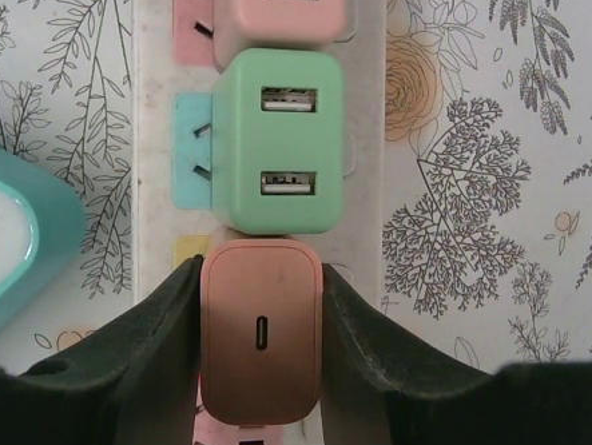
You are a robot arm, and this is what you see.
Q1. What's the camera's distance to the white power strip at (157, 155), in cm?
A1. 15.0 centimeters.

Q2. quick q: the green plug at (278, 143) under 20 centimeters from the cam?
A2. Yes.

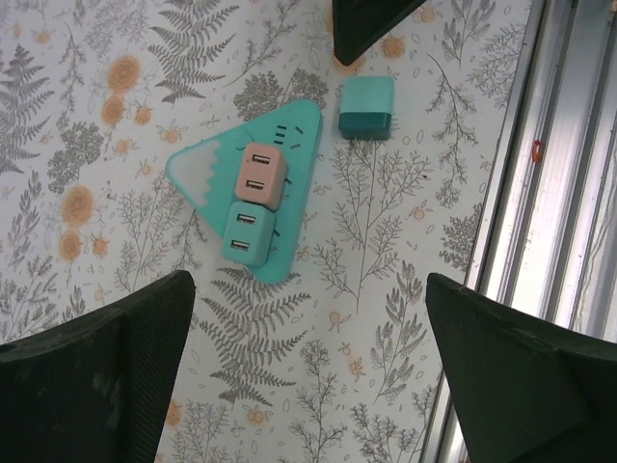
Q3. What's the camera's distance to point (275, 43), in cm?
A3. 35.4 centimeters.

Q4. quick q: the teal triangular socket at (295, 146) under 20 centimeters from the cam?
A4. No.

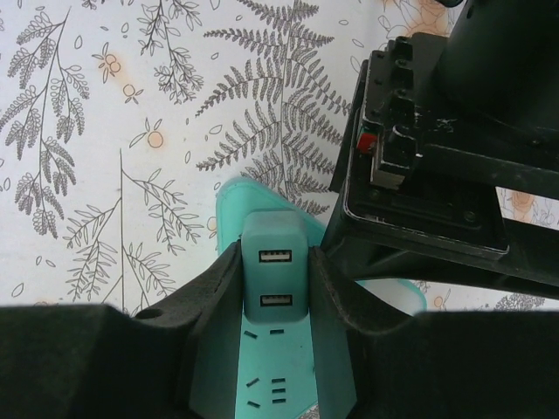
Q5. What's the camera's distance to the teal plug at (275, 279), in cm?
A5. 12.9 centimeters.

Q6. quick q: point (300, 224) under 30 centimeters from the cam?
A6. Yes.

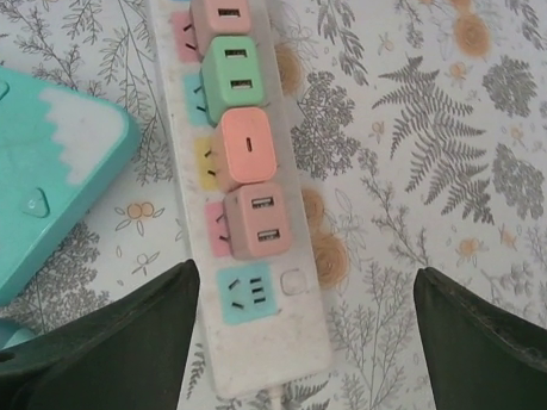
Q7. What's the camera's distance to point (341, 240), in cm?
A7. 35.0 centimeters.

Q8. quick q: point (256, 178) under 60 centimeters from the cam?
A8. Yes.

